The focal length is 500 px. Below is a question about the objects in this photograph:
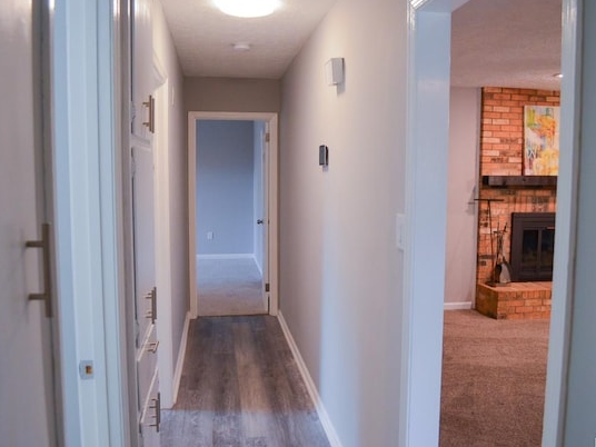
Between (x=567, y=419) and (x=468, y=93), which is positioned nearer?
(x=567, y=419)

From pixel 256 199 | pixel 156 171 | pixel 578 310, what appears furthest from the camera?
pixel 256 199

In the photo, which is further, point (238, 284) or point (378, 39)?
point (238, 284)

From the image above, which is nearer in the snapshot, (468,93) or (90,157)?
(90,157)

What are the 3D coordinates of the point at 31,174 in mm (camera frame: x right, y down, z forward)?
(-459, -85, 875)

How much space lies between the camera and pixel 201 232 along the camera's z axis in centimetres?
881

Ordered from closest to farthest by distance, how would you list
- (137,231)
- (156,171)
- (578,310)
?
1. (578,310)
2. (137,231)
3. (156,171)

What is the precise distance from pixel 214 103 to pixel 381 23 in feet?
10.9

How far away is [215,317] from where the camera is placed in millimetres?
5368

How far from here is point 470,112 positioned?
5318 mm

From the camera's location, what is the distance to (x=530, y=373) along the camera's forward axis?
373 centimetres

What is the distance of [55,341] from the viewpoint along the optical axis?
96cm

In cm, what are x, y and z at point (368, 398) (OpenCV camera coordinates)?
(31, 77, 219)

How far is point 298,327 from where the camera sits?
4087mm

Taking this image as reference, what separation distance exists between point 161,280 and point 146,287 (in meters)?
1.27

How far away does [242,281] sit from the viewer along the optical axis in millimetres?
7091

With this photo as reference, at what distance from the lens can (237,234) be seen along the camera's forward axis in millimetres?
8913

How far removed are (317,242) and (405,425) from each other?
1.73m

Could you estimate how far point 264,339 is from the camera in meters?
4.62

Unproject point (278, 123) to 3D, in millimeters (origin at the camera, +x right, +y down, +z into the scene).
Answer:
(-200, -1031, 5186)

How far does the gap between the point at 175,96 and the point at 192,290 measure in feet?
7.53

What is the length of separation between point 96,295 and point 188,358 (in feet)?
9.37

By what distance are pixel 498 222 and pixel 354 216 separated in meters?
3.53
